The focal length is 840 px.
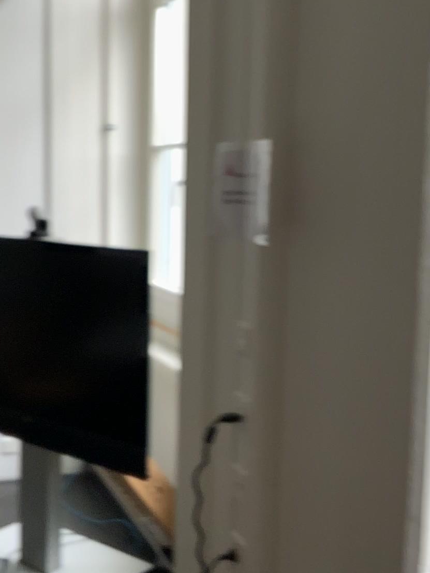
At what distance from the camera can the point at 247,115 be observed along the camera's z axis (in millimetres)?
2224

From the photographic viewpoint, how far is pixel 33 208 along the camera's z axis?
4.34 metres

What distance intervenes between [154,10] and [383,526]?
138 inches

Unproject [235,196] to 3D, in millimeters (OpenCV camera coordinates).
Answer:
(54, -237, 2207)

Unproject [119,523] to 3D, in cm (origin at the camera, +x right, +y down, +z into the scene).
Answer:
(-45, 111, 391)

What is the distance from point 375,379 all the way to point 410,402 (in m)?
0.14

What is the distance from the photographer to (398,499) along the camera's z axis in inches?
61.9

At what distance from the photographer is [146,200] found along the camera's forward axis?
4588 millimetres

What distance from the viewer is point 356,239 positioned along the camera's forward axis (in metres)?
1.72

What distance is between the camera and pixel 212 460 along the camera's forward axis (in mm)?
2478

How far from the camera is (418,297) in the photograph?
58.6 inches

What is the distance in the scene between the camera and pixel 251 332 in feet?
6.85

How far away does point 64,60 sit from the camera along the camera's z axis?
431cm

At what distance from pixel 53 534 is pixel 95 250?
1.32 metres

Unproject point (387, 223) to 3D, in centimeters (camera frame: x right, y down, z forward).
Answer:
(32, -12, 160)
